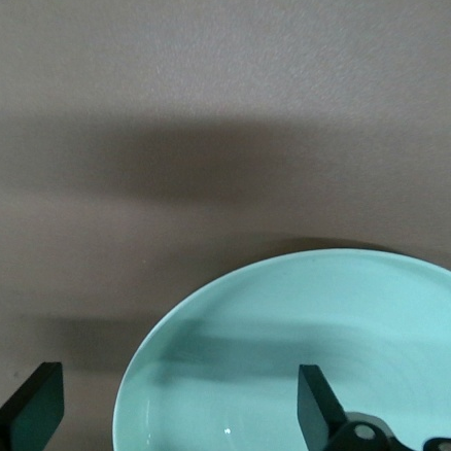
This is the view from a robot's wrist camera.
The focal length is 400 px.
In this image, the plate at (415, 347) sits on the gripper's right.
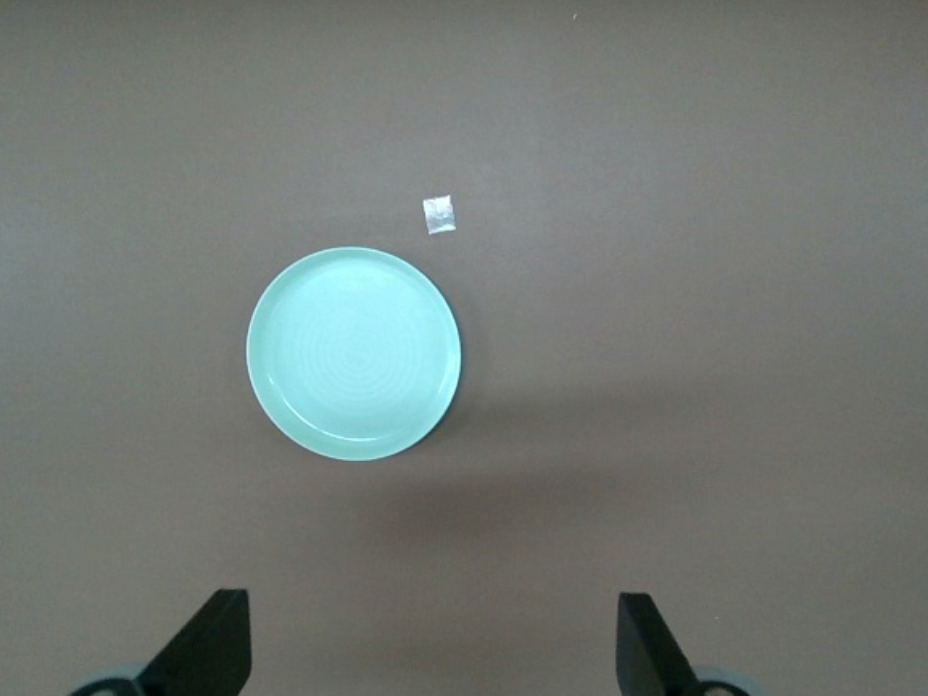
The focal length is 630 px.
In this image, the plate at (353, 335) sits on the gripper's left.
